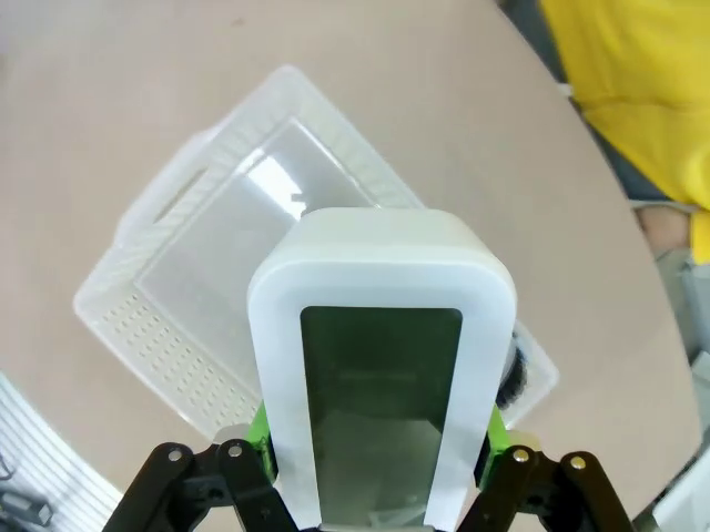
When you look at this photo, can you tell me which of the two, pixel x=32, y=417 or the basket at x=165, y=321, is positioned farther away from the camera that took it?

pixel x=32, y=417

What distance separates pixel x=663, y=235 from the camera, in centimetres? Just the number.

40.0

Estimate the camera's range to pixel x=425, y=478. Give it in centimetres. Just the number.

11.3

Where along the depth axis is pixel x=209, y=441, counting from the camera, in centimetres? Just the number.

33.4

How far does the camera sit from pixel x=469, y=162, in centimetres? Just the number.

31.7

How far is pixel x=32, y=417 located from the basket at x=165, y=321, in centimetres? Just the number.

39.0

